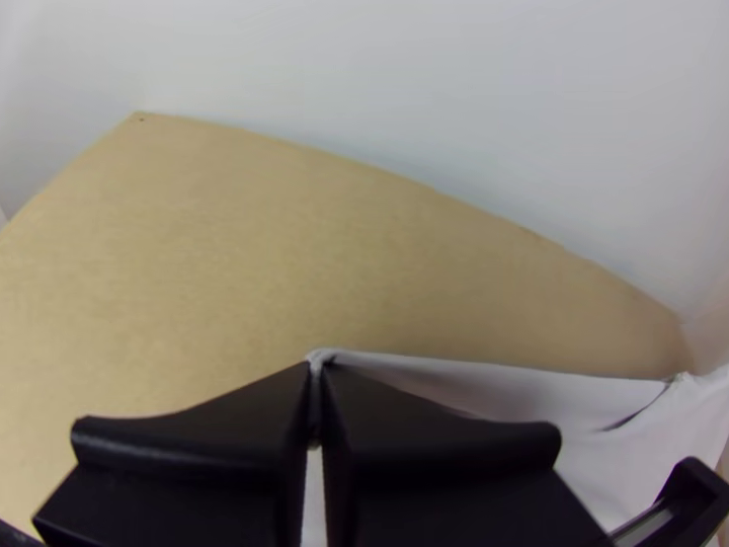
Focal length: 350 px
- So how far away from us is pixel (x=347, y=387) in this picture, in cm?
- Approx. 7.5 cm.
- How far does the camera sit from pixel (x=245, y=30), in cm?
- Approx. 32.4 cm.
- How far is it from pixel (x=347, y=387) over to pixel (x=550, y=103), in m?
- Approx. 0.487 m.
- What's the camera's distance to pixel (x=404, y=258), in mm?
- Approx. 338 mm.
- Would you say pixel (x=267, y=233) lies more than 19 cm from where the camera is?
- Yes.
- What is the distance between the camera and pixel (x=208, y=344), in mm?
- Approx. 206 mm.
